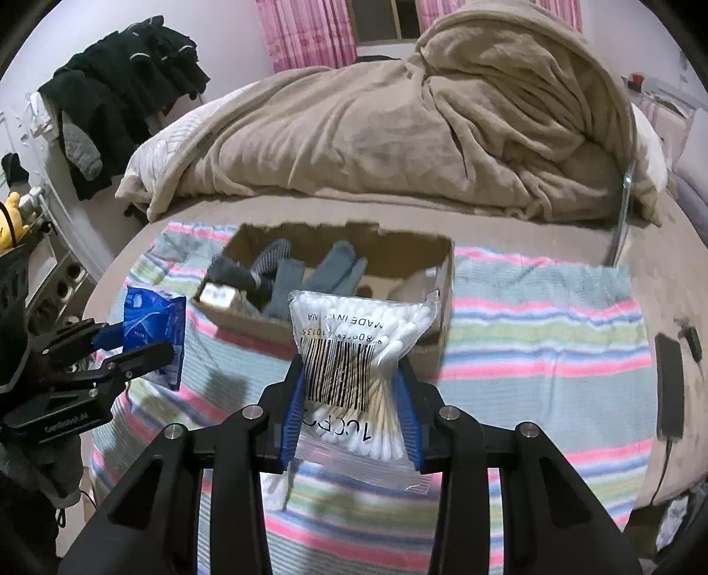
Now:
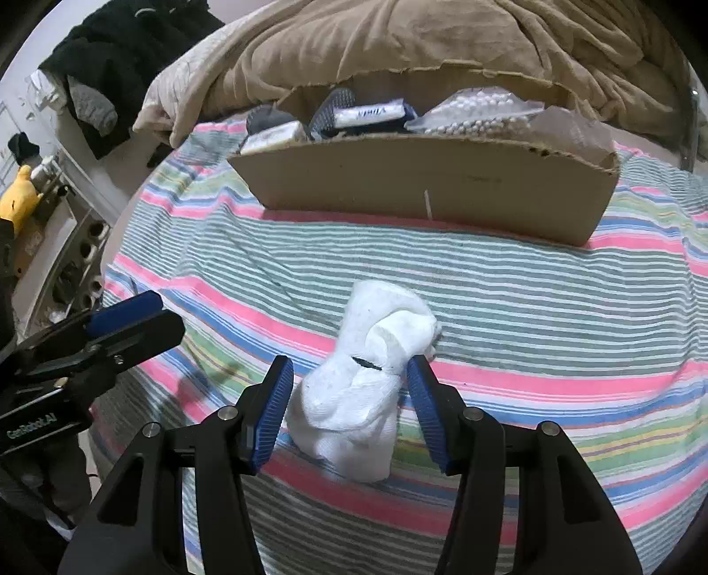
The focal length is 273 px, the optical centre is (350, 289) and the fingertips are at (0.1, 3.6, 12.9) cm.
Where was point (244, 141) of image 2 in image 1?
[203, 285]
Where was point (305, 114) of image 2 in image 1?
[250, 253]
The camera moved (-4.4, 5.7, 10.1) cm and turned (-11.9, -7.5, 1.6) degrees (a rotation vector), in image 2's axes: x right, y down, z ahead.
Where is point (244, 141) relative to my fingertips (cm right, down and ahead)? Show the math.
Match in image 1: (203, 285)
Lens distortion: too large to triangulate
Depth by eye: about 17.5 cm
Right of the camera: about -8.1 cm
Down from the camera: about -11.3 cm
Offset = (right, down, depth) - fingertips = (-8.1, -11.3, 17.5) - (0.1, 3.6, 12.9) = (-8.2, -14.9, 4.6) cm
Between the fingers? no
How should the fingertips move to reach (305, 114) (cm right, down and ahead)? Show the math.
Match in image 1: (250, 253)
Lens distortion: too large to triangulate
Depth by eye: about 23.3 cm
Right of the camera: about -4.6 cm
Down from the camera: about -17.8 cm
Offset = (right, down, depth) - fingertips = (-4.6, -17.8, 23.3) - (0.1, 3.6, 12.9) = (-4.7, -21.4, 10.4) cm
Between the fingers? no
